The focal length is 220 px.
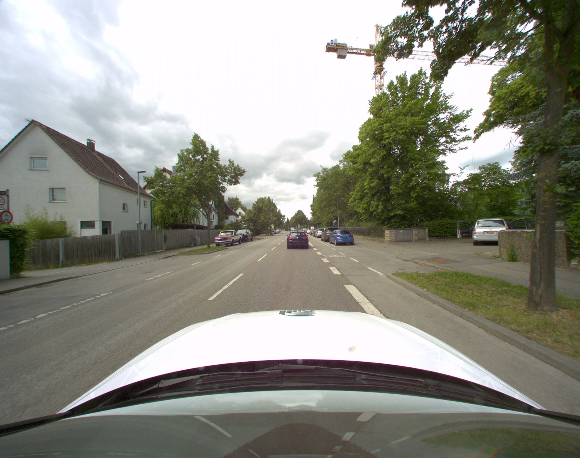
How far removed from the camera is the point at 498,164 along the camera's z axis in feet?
67.6

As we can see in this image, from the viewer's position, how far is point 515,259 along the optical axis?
759 centimetres

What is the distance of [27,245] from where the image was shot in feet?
31.1

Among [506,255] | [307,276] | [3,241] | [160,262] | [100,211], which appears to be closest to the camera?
[307,276]

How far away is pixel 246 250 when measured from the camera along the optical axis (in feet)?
58.3

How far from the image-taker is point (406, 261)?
972 cm

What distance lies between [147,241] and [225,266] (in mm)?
11481

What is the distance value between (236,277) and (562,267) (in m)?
9.68

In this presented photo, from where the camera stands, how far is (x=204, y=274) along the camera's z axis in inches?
308

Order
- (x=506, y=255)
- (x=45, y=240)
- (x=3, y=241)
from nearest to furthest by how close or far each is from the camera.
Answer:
(x=506, y=255) → (x=3, y=241) → (x=45, y=240)

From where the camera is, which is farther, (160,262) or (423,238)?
(423,238)

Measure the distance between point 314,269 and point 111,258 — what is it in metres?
14.4

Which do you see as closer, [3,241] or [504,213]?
[3,241]

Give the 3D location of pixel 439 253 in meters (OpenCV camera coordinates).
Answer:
(7.21, 1.28, 10.79)

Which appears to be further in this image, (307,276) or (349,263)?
(349,263)

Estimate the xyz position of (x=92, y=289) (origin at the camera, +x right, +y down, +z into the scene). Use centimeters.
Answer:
(-598, 183, 645)

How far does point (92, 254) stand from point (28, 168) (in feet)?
34.9

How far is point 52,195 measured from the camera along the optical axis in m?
17.8

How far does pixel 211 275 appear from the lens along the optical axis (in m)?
7.67

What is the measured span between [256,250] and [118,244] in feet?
30.3

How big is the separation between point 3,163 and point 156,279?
21.6 metres

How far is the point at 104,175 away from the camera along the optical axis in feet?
66.8

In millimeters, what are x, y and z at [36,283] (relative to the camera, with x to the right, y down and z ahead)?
(-9252, 1961, 7794)
